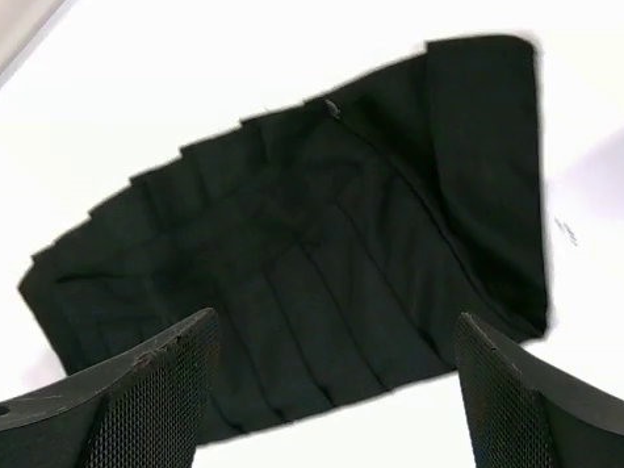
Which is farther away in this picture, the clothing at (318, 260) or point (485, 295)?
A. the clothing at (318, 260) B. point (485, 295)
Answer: A
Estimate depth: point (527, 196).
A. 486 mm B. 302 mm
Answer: B
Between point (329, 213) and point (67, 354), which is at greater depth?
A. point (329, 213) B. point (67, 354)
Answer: B
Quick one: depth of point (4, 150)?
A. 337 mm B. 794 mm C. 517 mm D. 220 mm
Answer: C
